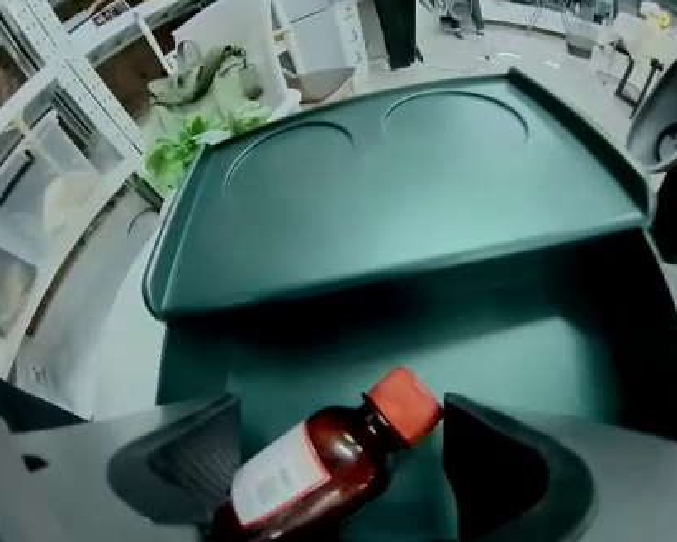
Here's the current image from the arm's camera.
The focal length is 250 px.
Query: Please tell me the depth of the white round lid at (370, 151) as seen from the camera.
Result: I can't find the white round lid in this picture.
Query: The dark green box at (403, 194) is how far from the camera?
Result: About 104 millimetres
